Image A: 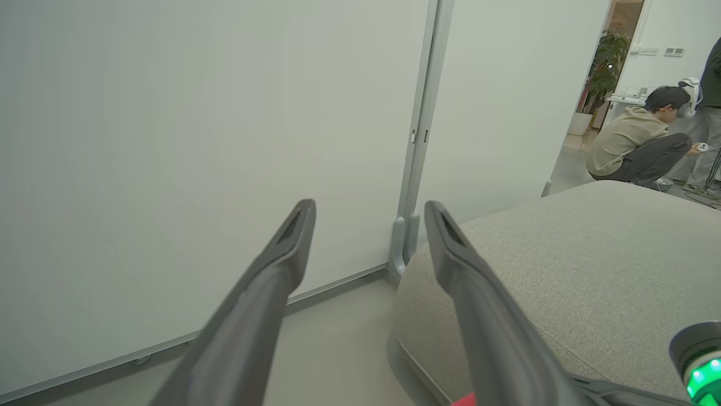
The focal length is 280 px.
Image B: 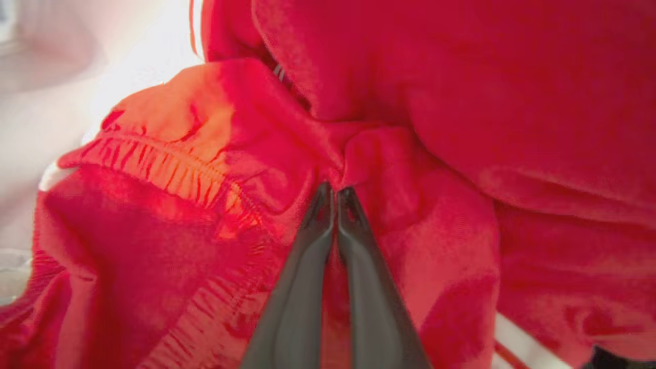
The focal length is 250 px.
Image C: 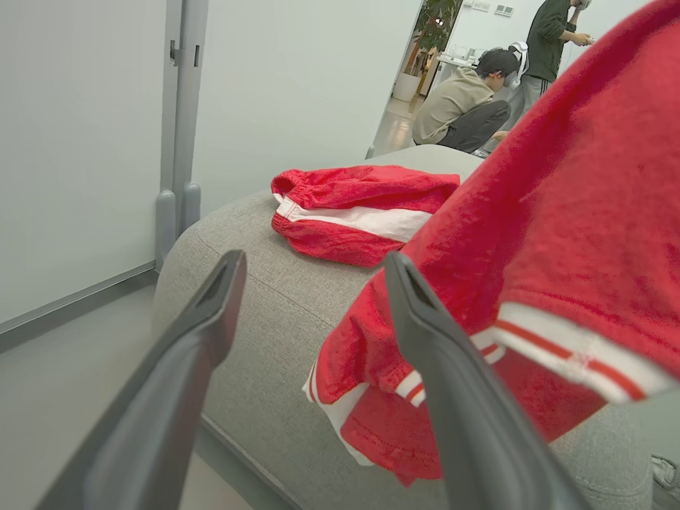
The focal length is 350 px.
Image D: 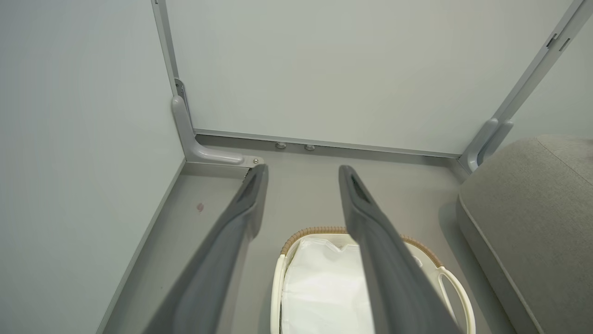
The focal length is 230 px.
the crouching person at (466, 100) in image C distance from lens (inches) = 81
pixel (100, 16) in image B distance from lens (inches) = 4
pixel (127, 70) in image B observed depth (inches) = 5
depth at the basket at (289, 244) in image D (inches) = 15
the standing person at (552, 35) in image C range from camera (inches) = 92
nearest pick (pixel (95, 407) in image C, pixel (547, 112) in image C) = pixel (547, 112) in image C
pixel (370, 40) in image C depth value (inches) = 40
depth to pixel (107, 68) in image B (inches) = 4
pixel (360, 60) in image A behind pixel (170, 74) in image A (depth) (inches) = 7
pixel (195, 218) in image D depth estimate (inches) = 22
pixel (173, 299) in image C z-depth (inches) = 15
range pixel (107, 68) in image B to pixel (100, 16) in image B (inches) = 1
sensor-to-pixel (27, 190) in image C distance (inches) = 17
